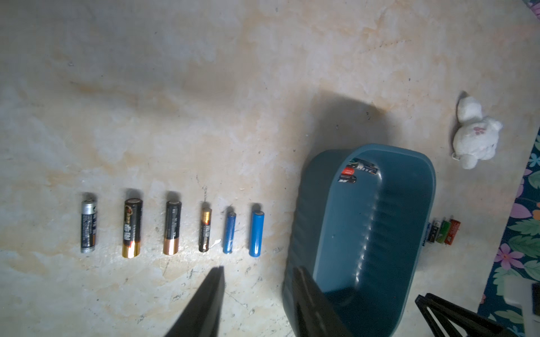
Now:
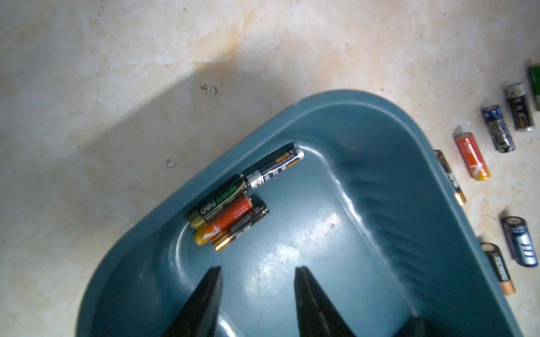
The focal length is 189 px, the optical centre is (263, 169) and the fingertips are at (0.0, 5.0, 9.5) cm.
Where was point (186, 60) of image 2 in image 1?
[370, 97]
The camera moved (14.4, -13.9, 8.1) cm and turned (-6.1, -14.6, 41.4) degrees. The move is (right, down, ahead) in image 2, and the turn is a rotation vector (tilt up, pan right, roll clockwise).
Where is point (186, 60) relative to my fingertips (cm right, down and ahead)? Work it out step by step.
In image 1: (370, 97)
Lens distortion: small
Without the rotation = (370, 97) rotated by (6.1, 14.6, -41.4) degrees = (344, -25)
Shift in x = 344 - 186 = 158 px
Pixels from centre = 344 - 263 = 81 px
Depth = (focal length * move right - pixels from centre * move ahead) / shift = (189 * 14.4 - 81 * 8.1) / 158 = (2721.6 - 656.1) / 158 = 2065.5 / 158 = 13.1 cm
Right of the camera: about -5.3 cm
Down from the camera: about -7.1 cm
Offset = (right, down, depth) - fingertips = (-5.3, -7.1, 13.1) - (0.0, 5.0, 9.5) = (-5.3, -12.1, 3.6) cm
Would the fingertips close on that exact spot? no
